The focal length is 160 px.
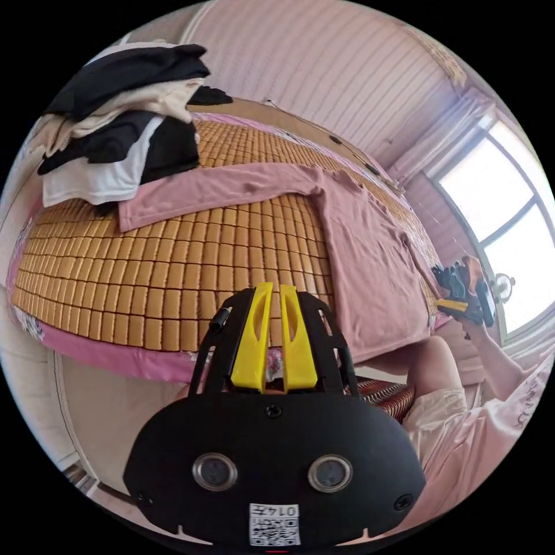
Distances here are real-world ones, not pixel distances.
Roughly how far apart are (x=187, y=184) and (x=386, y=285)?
51.1 cm

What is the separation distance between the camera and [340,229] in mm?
370

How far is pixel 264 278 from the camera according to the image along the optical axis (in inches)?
9.74

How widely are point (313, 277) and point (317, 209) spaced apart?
198 mm

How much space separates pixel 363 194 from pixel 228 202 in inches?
21.28

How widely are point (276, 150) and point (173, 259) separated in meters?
0.532

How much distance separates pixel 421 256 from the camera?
63.7cm

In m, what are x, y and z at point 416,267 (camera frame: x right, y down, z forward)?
(0.581, -0.068, 0.539)

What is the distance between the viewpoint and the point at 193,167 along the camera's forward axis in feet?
0.876

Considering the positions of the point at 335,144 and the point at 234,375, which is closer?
the point at 234,375

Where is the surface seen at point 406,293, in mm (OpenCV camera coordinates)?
(377, 29, 395)

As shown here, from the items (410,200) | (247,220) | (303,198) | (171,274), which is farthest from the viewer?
(410,200)

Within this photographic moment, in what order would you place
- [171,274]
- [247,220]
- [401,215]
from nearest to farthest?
[171,274]
[247,220]
[401,215]

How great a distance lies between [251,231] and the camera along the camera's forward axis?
0.274 metres

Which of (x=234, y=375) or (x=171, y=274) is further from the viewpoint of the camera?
(x=171, y=274)

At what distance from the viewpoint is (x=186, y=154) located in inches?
8.29

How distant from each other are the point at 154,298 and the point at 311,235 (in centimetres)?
30.1

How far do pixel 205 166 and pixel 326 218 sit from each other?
1.038 feet

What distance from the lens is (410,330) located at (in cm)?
35.5

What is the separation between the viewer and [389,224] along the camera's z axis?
0.539 metres

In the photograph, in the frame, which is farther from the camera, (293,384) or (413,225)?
(413,225)

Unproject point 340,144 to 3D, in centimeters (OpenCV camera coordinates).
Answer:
(50.2, -112.2, 97.3)

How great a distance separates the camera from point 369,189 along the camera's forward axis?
67.6 cm
